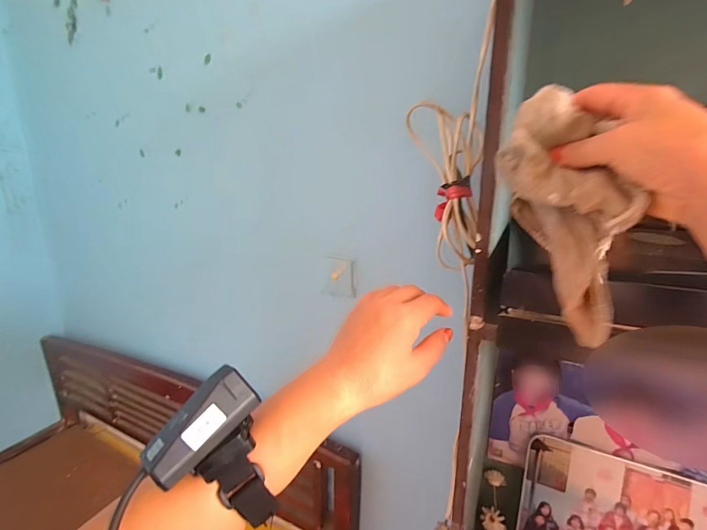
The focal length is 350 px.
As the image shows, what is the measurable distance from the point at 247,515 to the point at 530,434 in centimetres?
64.5

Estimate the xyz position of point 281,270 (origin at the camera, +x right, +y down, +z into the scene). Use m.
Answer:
(-0.189, 0.015, 0.928)

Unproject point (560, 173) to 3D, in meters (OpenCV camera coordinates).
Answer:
(0.156, -0.069, 0.267)

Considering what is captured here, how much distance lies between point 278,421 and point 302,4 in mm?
1114

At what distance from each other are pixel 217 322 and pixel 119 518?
0.572 m

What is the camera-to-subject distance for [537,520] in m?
0.668

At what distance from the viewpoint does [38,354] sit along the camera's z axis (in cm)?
124.4

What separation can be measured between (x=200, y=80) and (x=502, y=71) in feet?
3.002

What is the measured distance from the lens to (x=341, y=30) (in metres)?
1.030

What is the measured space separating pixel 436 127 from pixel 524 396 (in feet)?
1.720

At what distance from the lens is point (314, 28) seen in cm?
100.7

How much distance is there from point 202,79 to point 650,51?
1.007 metres

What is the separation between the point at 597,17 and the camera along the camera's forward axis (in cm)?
57.7

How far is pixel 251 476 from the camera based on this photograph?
0.231 metres

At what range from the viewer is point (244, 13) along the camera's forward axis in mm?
941

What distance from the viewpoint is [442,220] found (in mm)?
592

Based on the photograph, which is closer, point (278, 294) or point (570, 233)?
point (570, 233)

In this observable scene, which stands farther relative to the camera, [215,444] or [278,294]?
[278,294]

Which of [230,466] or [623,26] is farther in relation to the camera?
[623,26]

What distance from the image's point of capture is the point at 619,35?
0.581 m

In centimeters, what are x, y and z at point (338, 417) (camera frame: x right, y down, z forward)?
(-1.1, 11.3, 26.2)

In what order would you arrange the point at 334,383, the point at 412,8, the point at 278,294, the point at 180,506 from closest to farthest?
1. the point at 180,506
2. the point at 334,383
3. the point at 278,294
4. the point at 412,8

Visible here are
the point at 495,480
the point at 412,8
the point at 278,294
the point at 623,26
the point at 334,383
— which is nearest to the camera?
the point at 334,383
